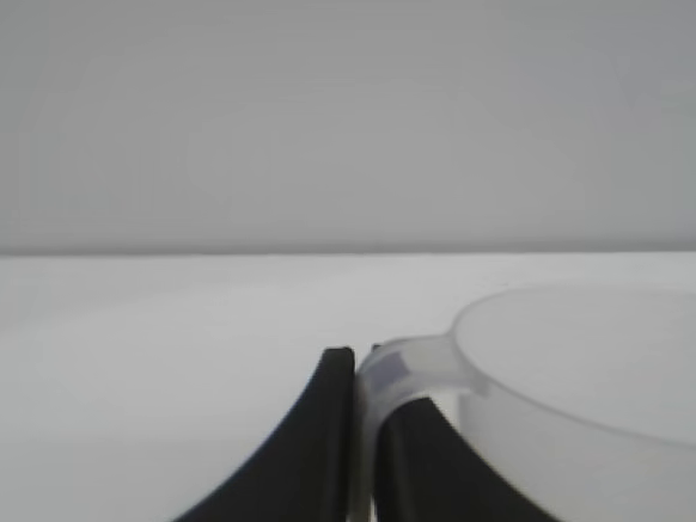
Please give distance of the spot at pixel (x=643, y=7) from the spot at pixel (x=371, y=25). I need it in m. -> Taking depth into account, the spot at pixel (x=643, y=7) and the spot at pixel (x=371, y=25) are 0.142 m apart.
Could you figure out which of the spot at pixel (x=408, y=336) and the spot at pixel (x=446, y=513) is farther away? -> Of the spot at pixel (x=408, y=336) and the spot at pixel (x=446, y=513), the more remote from the camera is the spot at pixel (x=408, y=336).
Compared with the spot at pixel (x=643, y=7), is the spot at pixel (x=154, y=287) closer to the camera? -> No.
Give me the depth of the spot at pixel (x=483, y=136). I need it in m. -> The camera is separated from the spot at pixel (x=483, y=136) by 0.355 m.
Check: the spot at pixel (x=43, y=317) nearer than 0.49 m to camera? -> Yes.
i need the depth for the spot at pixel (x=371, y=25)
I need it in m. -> From the lens, the spot at pixel (x=371, y=25) is about 0.339 m away.
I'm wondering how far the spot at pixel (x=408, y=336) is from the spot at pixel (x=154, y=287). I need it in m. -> Measured point to point, the spot at pixel (x=154, y=287) and the spot at pixel (x=408, y=336) are 0.156 m apart.
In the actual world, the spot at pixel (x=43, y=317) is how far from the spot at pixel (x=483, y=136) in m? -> The Euclidean distance from the spot at pixel (x=43, y=317) to the spot at pixel (x=483, y=136) measures 0.268 m.
